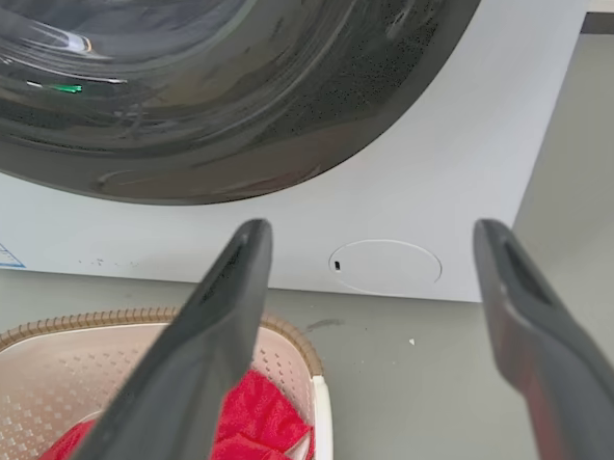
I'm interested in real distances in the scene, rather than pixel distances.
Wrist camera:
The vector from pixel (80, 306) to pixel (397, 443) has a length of 403 mm.
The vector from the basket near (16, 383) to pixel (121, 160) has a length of 232 mm.
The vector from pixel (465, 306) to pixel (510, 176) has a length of 230 mm.
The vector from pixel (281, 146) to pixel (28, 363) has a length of 308 mm.
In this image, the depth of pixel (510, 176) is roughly 387 mm.
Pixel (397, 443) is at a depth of 501 mm.
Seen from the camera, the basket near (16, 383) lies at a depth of 478 mm.
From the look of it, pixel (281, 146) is 355 mm from the camera.
